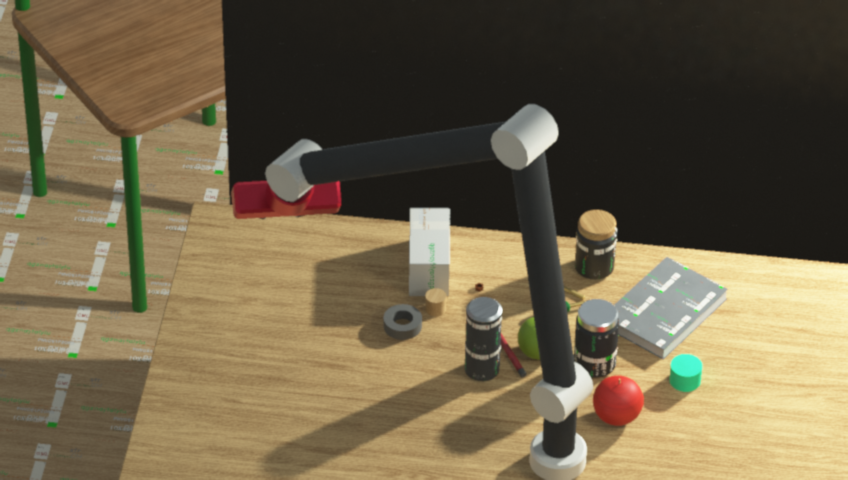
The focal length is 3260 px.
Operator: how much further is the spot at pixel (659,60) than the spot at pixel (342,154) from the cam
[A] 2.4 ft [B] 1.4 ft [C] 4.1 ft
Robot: [A]
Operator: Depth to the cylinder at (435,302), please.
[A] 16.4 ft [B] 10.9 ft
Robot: [A]
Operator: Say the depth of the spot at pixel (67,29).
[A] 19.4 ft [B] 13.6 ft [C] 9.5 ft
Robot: [A]
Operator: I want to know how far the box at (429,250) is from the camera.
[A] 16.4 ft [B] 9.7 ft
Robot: [A]
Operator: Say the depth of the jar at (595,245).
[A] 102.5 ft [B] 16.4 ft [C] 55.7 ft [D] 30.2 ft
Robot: [B]
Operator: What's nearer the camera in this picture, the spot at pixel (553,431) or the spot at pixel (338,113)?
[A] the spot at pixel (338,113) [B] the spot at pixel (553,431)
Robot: [B]
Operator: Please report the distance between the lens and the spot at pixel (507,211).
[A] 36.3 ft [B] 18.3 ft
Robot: [B]
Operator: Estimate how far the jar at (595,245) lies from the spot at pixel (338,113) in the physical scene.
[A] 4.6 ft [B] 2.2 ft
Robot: [B]
